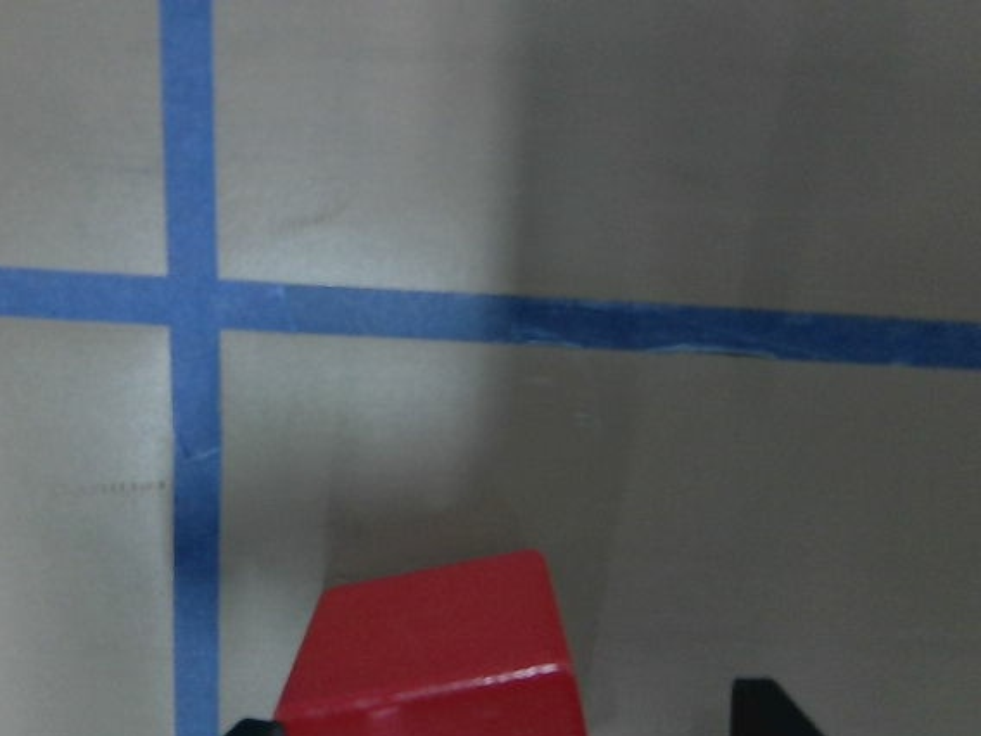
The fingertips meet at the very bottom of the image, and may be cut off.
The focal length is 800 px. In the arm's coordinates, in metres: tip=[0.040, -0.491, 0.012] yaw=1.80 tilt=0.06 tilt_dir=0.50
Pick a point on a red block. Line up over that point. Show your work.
Red block: at (430, 712)
Where the gripper would land: (495, 705)
Offset right in the image ≈ -0.013 m
Offset up in the image ≈ 0.016 m
Image right, in the arm's axes = (cos(yaw), sin(yaw)) = (cos(1.80), sin(1.80)) = (-0.227, 0.974)
Image up, in the arm's axes = (-sin(yaw), cos(yaw)) = (-0.974, -0.227)
Move = offset right × image right + offset up × image up = -0.013 × (-0.227, 0.974) + 0.016 × (-0.974, -0.227) = (-0.013, -0.016) m
Goal = tip + move = (0.040, -0.491) + (-0.013, -0.016) = (0.027, -0.507) m
Distance to move = √((-0.013)² + (-0.016)²) = 0.021 m
Lined up before the move (within 0.02 m)? 0.021 ≥ 0.02, so no
